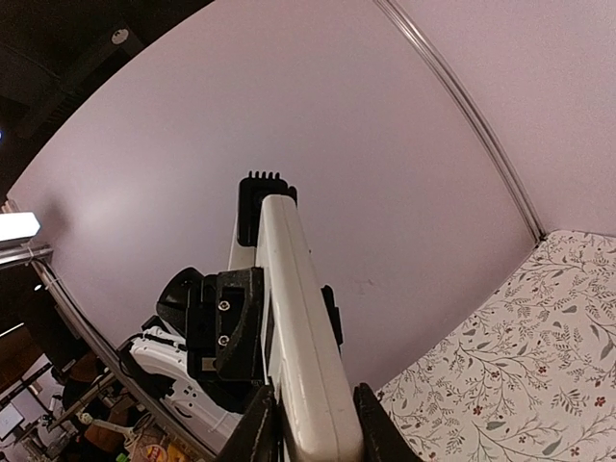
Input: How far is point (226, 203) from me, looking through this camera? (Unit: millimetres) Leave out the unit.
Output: 659
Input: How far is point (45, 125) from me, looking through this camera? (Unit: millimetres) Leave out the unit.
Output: 1874
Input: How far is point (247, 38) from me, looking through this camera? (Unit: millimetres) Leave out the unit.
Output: 635
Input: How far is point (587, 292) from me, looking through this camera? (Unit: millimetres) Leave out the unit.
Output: 449
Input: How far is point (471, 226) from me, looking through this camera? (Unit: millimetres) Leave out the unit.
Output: 721
